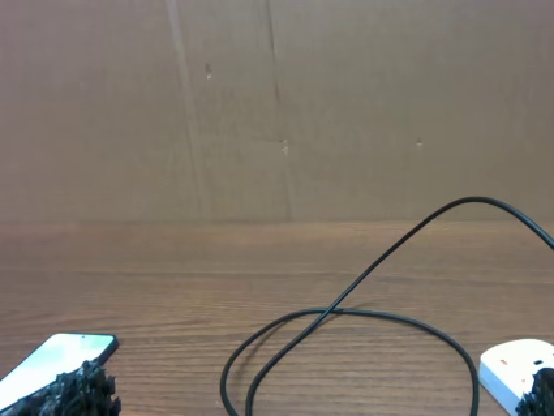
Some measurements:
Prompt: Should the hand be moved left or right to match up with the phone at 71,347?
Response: Left.

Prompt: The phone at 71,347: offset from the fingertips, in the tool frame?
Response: 0.247 m left, 0.196 m down and 0.248 m forward.

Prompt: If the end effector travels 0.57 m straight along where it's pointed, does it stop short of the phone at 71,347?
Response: No.

